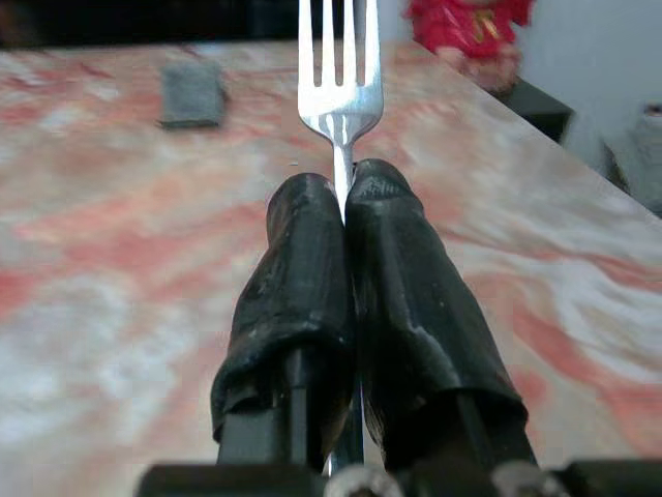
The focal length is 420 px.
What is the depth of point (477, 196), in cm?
34.0
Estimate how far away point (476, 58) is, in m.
0.956
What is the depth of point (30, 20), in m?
0.820
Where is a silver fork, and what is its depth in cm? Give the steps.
Location: (343, 111)
Edges: (299, 110), (383, 110)
Size in pixels = 383 - 299 = 84 px
Physical size ~ 2.3 cm
Distance = focal length * physical size / size in pixels = 420 * 2.3 / 84 = 11.5 cm
